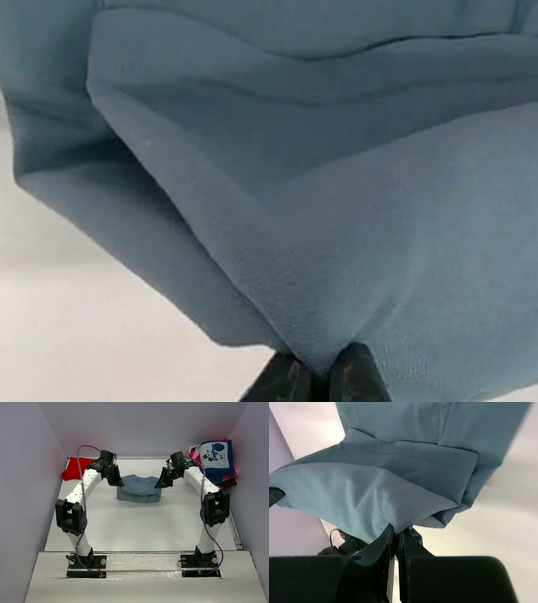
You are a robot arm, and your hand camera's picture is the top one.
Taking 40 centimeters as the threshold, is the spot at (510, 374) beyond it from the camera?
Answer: Nope.
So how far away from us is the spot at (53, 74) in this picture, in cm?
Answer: Close to 26.0 centimeters.
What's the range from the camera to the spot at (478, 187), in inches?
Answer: That's 6.8 inches.
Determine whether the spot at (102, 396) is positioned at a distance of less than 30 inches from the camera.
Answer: Yep.
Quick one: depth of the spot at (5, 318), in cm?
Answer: Around 29.8 centimeters.
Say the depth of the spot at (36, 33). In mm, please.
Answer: That's 256 millimeters.
